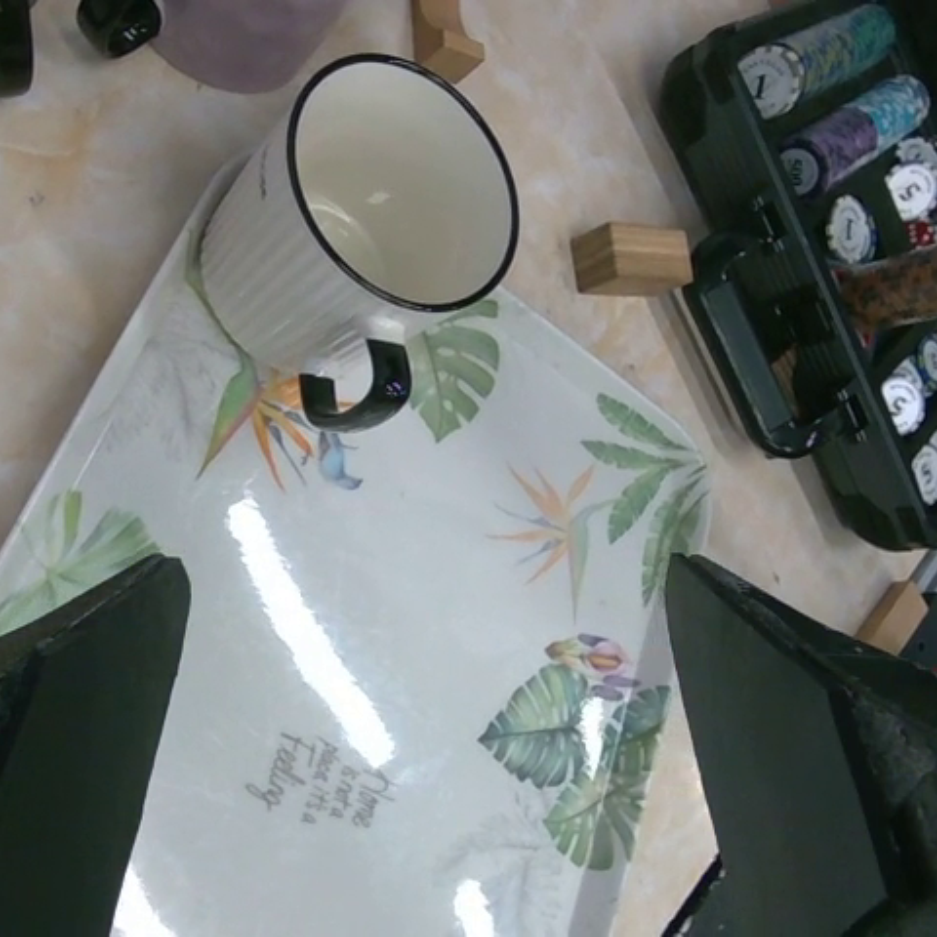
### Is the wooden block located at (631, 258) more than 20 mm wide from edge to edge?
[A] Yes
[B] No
A

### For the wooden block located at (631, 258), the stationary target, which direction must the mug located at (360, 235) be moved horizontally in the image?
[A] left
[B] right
B

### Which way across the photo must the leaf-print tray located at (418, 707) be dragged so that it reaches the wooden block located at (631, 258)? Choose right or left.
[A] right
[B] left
A

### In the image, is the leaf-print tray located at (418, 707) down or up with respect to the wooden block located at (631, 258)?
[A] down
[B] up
A

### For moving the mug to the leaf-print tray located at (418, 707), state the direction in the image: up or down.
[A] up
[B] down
B

